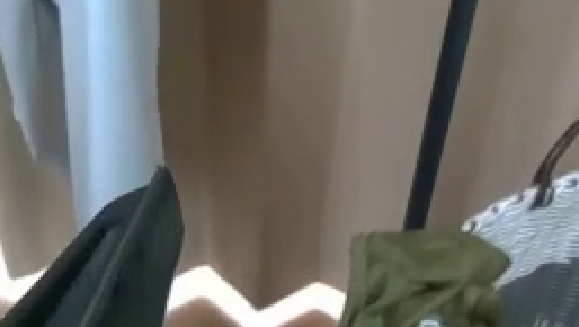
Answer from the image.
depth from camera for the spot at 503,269 58.9 centimeters.
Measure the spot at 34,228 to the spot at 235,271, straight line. 28.8 centimeters.
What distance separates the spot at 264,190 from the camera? 103.5 centimeters.
